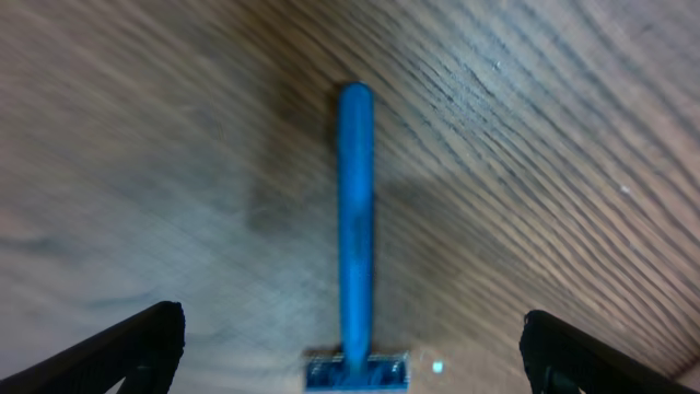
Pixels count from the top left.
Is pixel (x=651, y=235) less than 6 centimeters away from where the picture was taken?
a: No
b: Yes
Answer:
a
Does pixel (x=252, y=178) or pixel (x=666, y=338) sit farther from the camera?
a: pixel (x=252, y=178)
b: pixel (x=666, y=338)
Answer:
b
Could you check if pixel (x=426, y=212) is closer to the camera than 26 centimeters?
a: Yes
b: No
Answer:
a
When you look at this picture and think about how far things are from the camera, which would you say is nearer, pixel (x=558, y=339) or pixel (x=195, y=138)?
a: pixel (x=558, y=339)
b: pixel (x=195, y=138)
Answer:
a
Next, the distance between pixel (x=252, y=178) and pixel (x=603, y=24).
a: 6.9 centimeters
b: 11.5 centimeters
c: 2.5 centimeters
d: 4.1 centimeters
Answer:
b
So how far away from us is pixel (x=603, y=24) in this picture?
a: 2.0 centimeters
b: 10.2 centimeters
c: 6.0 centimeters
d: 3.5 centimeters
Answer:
b
